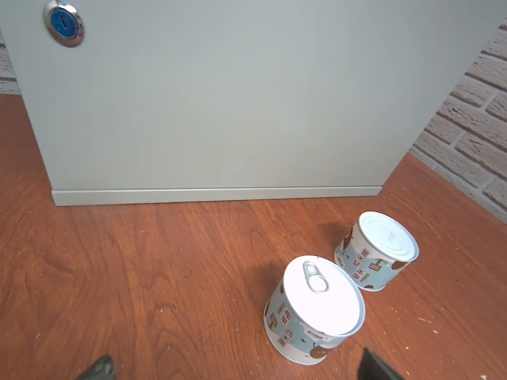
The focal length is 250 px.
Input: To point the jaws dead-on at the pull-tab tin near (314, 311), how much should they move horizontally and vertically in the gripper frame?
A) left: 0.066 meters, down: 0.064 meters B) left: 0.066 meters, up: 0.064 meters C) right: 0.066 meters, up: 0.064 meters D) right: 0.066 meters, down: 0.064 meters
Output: D) right: 0.066 meters, down: 0.064 meters
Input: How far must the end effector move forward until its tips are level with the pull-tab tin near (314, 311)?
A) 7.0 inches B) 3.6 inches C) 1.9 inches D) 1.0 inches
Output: B) 3.6 inches
